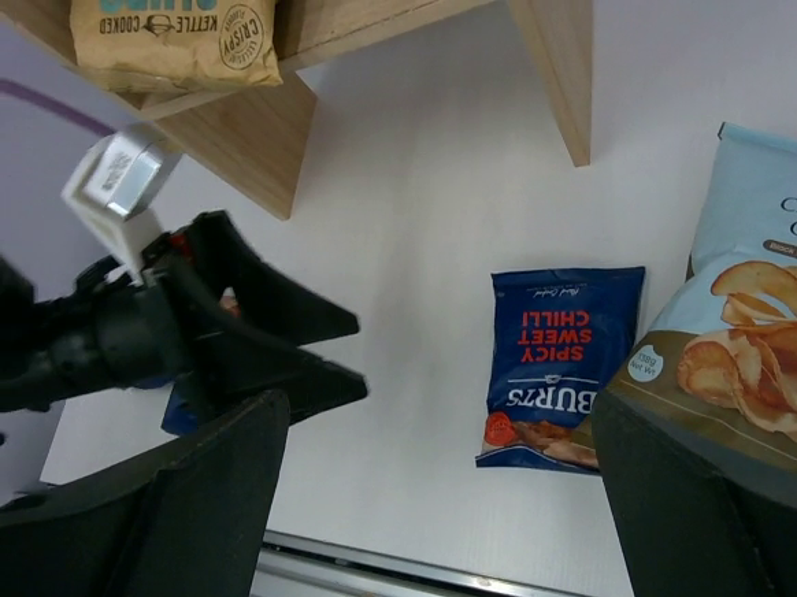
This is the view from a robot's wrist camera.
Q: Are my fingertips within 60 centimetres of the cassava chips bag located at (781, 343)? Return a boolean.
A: true
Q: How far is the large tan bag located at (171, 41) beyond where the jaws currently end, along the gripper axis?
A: 36.6 centimetres ahead.
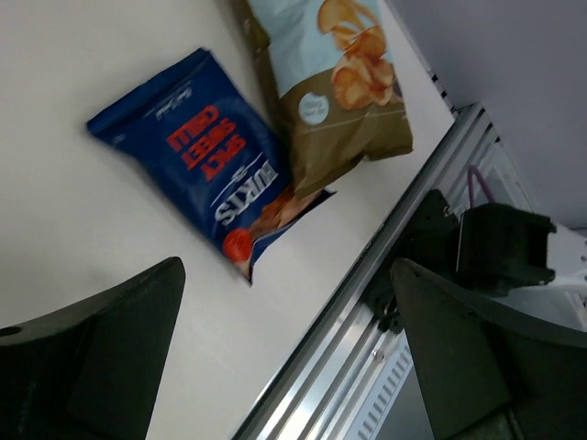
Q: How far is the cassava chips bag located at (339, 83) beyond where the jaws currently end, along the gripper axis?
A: 22.0 centimetres ahead.
